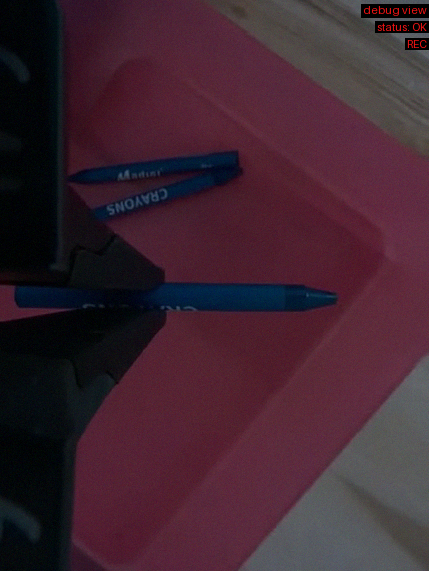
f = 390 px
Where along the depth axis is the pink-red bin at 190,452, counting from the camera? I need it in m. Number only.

0.214

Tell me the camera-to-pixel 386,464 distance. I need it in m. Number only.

0.204

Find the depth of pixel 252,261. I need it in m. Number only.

0.197

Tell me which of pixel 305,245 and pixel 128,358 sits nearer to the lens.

pixel 128,358

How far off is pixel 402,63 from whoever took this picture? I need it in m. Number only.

0.178

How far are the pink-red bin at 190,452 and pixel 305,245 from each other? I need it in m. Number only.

0.127

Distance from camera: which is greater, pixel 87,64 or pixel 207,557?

pixel 207,557

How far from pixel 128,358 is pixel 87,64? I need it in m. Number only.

0.176

